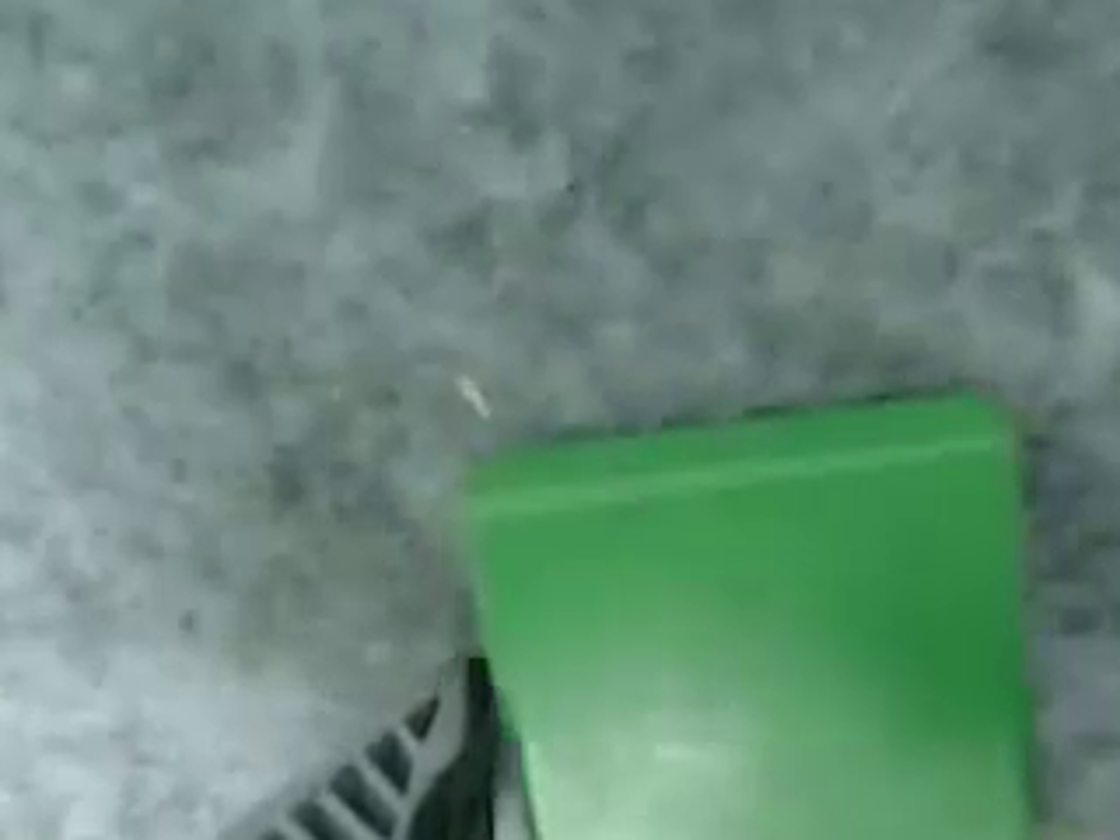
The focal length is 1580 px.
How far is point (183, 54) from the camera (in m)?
0.10
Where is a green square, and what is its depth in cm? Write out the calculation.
Position in the image: (750, 624)
Opposite edges: (505, 693), (1023, 637)
Apparent span = √((1023 - 505)² + (693 - 637)²) = 521 px
Real span ≈ 3.5 cm
Distance from the camera = focal length · real span / apparent span = 1580 · 3.5 / 521 = 10.6 cm
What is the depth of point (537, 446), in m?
0.11
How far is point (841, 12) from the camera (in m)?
0.10
